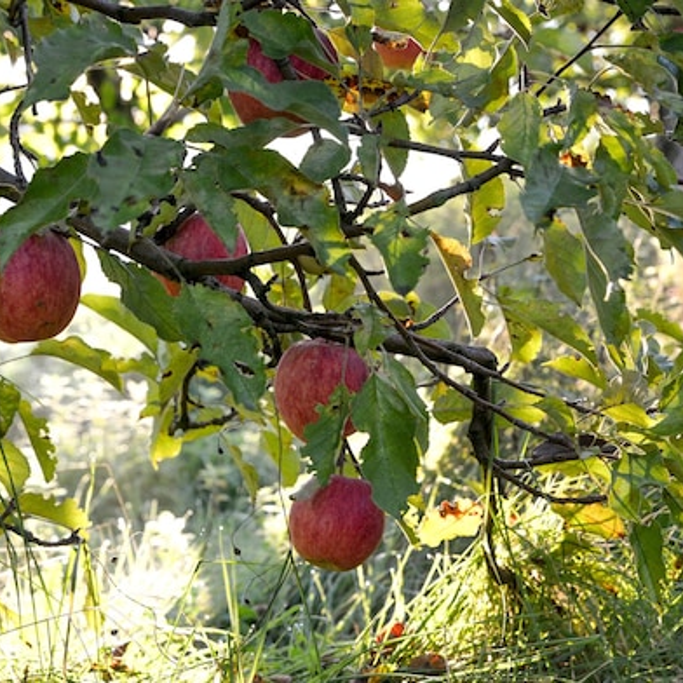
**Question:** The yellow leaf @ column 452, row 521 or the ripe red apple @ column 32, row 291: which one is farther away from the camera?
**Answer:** The yellow leaf

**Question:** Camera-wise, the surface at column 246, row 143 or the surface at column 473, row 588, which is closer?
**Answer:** The surface at column 246, row 143

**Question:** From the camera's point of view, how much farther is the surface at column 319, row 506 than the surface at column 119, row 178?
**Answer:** 0.39 metres

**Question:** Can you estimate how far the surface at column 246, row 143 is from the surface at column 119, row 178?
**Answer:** 0.13 metres

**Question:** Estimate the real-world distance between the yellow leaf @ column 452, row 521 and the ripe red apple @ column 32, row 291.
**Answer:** 0.53 metres

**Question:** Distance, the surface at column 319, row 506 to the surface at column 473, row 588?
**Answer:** 0.39 metres

